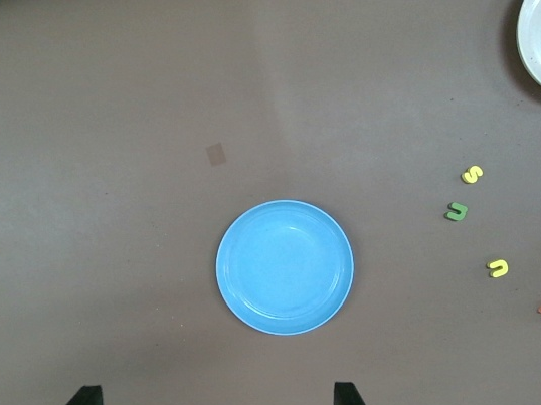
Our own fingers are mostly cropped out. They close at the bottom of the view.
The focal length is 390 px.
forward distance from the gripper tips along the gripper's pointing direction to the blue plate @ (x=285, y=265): 42.1 cm
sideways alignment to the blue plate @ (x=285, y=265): 6.9 cm to the right
